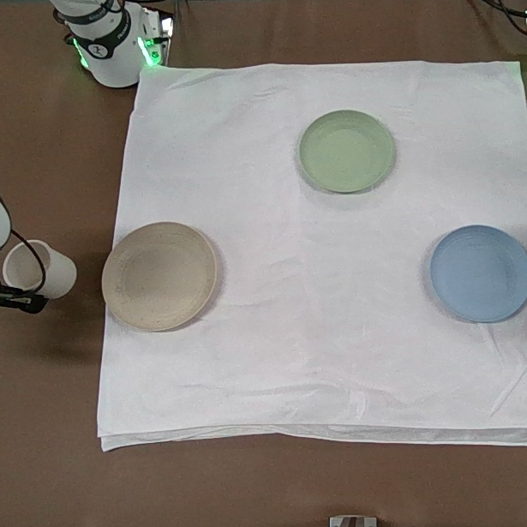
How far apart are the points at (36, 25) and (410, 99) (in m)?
0.923
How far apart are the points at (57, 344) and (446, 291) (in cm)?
75.9
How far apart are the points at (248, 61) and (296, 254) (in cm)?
51.0
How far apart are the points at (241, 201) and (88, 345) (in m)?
0.410
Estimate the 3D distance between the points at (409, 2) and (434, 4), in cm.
6.0
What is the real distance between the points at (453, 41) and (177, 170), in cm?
70.0
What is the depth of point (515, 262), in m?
1.115
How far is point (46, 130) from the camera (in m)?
1.258
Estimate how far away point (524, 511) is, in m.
0.966
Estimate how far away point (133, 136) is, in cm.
123.2
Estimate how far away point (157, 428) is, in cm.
100.9
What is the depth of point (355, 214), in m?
1.163
